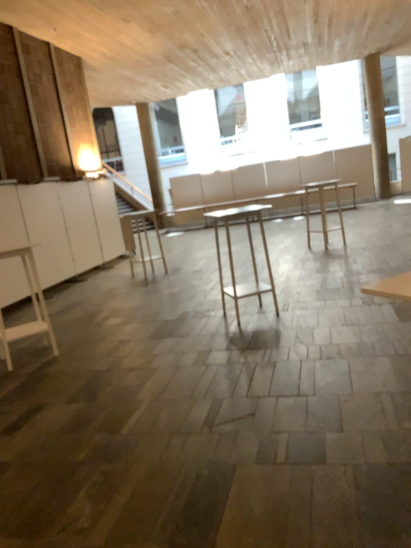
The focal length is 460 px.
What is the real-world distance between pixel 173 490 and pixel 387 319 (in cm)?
285

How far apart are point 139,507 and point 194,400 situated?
112 cm

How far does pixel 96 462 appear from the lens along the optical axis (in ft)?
9.04

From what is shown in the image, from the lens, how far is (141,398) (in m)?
3.52

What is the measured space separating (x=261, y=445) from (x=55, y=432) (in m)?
1.47

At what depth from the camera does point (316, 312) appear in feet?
15.8

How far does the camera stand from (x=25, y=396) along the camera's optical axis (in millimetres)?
3889

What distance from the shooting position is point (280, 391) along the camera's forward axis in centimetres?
330

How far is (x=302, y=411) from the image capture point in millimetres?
2982

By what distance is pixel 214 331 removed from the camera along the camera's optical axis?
478cm

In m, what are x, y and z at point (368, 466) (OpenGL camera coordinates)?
(0.83, -1.01, -2.34)

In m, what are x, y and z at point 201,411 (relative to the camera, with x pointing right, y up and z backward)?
(-0.02, -0.99, -3.18)

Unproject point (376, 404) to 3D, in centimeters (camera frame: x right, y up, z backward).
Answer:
(109, -87, -292)

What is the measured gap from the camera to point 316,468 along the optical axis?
2.37m

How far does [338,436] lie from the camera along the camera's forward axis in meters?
2.63

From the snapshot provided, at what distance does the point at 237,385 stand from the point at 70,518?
1565mm
